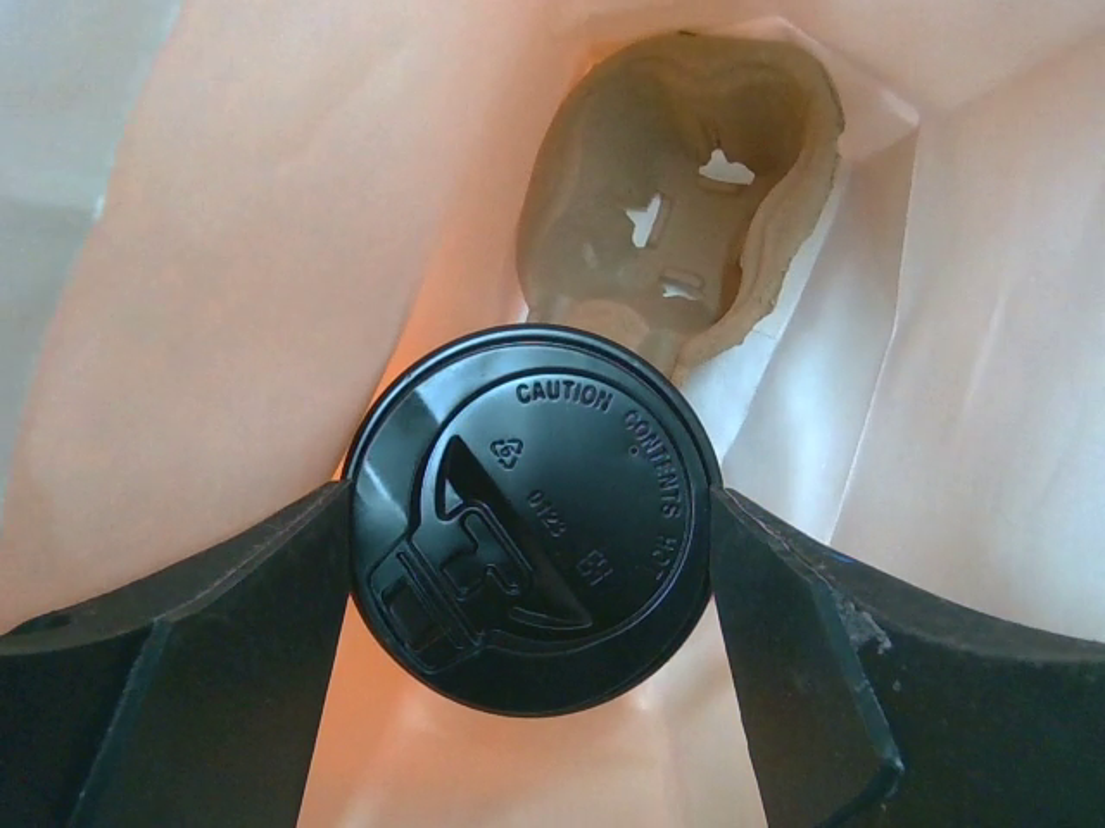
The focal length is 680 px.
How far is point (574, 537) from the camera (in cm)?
14.2
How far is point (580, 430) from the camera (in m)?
0.142
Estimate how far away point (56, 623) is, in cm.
7.4
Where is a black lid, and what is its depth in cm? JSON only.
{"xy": [536, 473], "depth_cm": 14.1}
